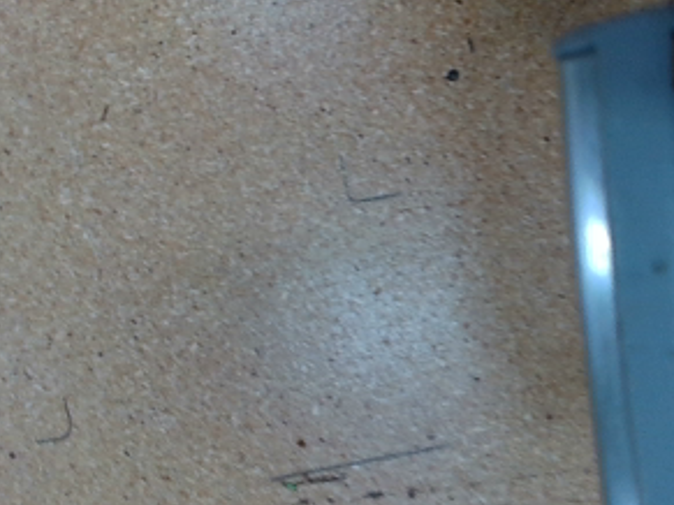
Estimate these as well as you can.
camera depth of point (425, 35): 220 mm.
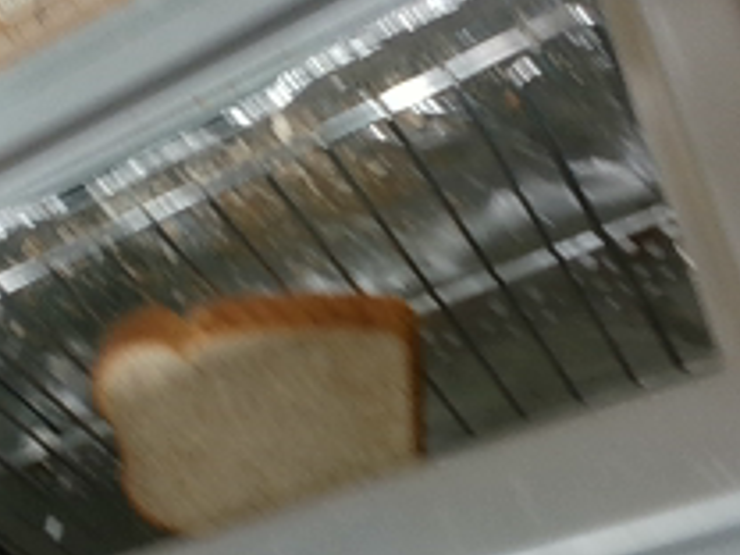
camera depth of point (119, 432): 327 mm.
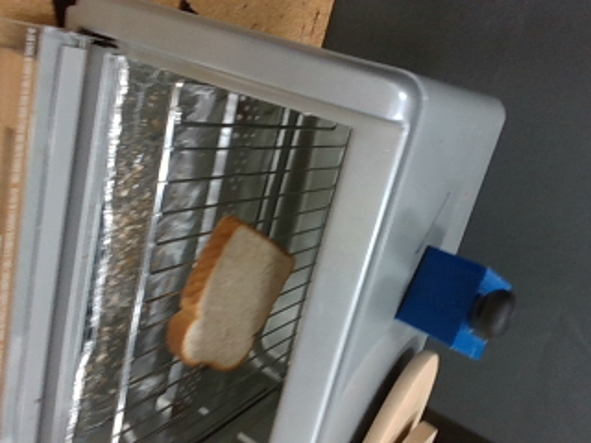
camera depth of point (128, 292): 403 mm.
